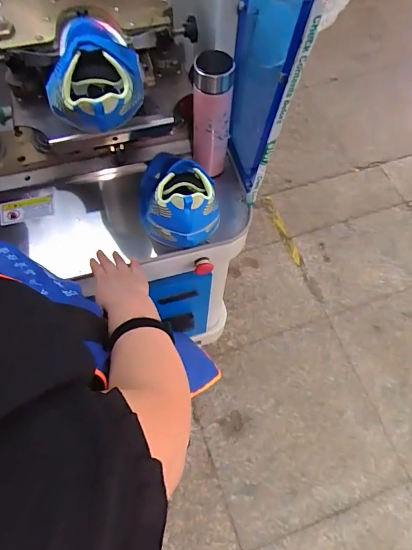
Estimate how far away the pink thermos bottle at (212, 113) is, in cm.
67.4
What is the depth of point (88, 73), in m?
0.546
